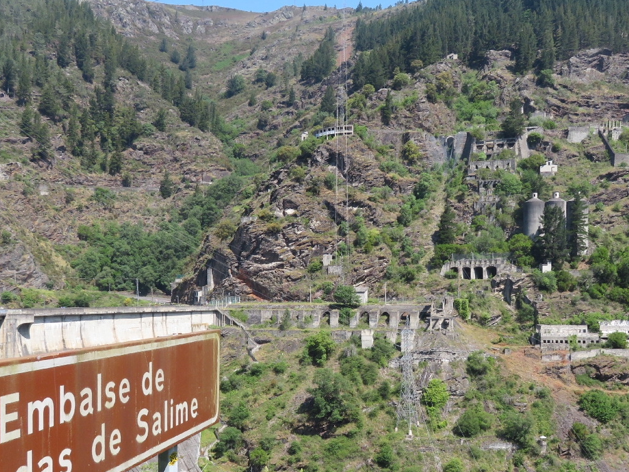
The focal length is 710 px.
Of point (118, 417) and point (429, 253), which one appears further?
point (429, 253)

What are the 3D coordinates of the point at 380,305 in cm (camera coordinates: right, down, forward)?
(446, 472, 4773)

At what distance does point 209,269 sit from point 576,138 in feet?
116

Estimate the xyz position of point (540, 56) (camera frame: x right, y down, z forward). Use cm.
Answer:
(2422, -1928, 7476)

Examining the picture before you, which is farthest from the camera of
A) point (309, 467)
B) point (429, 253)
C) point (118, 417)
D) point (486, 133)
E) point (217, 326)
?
point (486, 133)

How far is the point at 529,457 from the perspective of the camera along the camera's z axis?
121 ft

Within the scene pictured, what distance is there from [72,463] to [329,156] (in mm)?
56402

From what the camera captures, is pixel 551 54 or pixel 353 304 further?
pixel 551 54

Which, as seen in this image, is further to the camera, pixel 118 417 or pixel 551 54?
pixel 551 54

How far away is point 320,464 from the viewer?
120 feet

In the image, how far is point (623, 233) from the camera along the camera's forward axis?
2064 inches

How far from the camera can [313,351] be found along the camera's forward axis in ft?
141

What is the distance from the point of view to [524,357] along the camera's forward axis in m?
43.0

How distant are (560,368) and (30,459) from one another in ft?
138

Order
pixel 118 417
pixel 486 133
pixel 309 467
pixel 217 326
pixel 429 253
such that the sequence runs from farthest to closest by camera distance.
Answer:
pixel 486 133 > pixel 429 253 > pixel 217 326 > pixel 309 467 > pixel 118 417

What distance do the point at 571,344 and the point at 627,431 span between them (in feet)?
21.7

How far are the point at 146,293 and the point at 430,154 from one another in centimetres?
2915

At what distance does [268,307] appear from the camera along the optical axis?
160 ft

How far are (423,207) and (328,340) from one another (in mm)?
19263

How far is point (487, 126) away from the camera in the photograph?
6613 centimetres

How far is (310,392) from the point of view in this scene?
3993cm

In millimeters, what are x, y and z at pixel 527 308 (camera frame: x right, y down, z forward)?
(14314, 4888, 47000)

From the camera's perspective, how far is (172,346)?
19.7 feet
